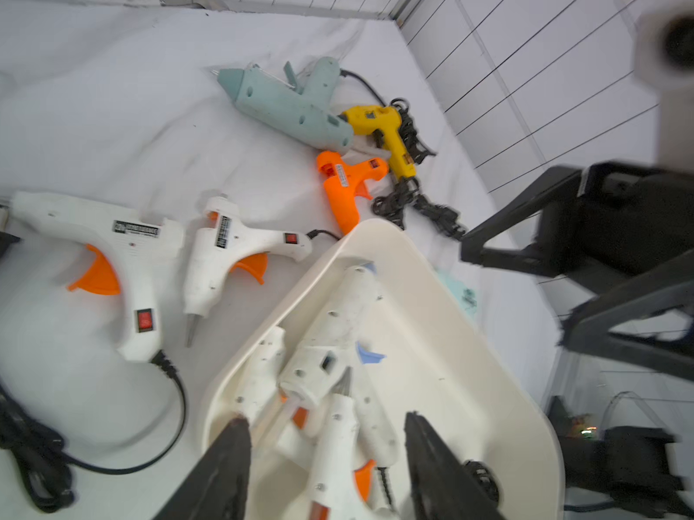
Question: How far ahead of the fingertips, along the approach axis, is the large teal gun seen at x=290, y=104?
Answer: 30.7 centimetres

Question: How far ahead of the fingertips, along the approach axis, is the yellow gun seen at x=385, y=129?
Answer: 39.7 centimetres

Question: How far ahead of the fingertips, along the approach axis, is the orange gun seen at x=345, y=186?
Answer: 28.9 centimetres

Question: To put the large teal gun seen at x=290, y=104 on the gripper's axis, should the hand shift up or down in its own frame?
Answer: Up

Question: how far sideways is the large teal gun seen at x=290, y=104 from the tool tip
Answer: Left: 3.0 centimetres

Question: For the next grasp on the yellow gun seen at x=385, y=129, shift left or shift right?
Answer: Right

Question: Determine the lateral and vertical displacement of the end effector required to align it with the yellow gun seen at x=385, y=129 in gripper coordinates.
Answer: Right: 9.9 centimetres; up: 5.7 centimetres

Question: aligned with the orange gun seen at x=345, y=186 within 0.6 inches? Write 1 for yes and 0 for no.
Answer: 0

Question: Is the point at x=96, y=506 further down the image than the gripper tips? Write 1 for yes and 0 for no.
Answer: 1

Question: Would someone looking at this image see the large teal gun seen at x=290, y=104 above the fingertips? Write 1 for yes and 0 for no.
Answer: 1

